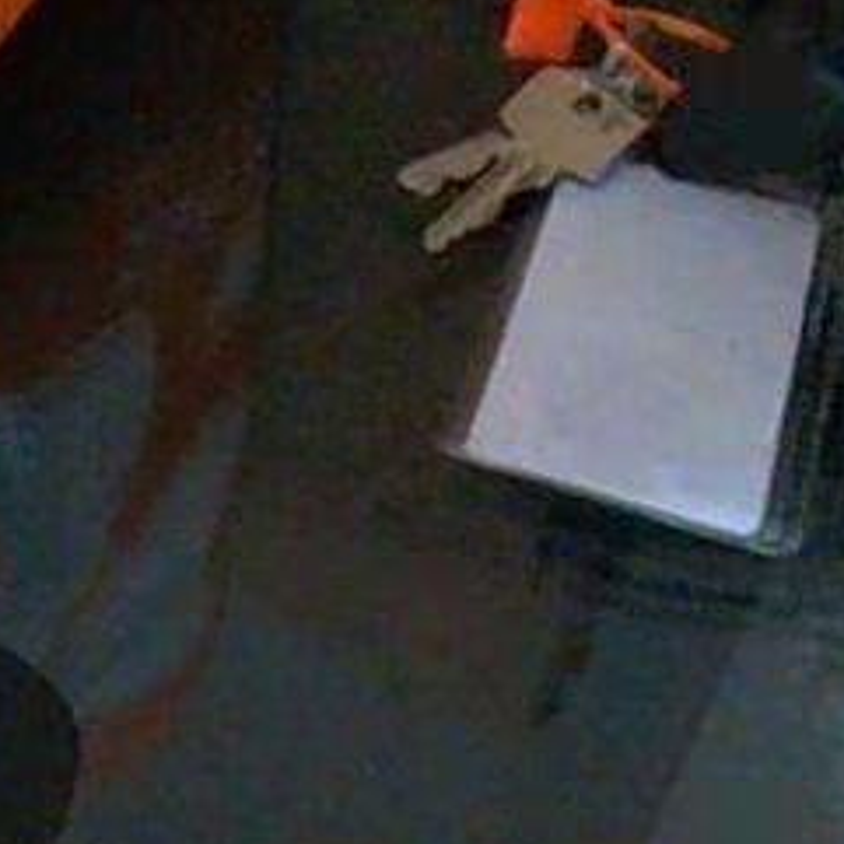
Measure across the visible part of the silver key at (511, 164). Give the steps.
Physical span ≈ 4.3 cm
Edge pixels: (438, 217), (624, 85)
Span in the image = √((624 − 438)² + (217 − 85)²) = 228 px
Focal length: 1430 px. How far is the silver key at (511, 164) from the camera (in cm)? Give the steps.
Depth = focal length × physical span ÷ span in the image = 1430 × 4.3 ÷ 228 = 27.0 cm
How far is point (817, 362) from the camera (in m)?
0.267
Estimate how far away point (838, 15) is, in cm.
22.4
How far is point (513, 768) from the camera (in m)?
0.238
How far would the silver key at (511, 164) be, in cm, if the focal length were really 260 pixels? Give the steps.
Depth = focal length × physical span ÷ span in the image = 260 × 4.3 ÷ 228 = 4.9 cm
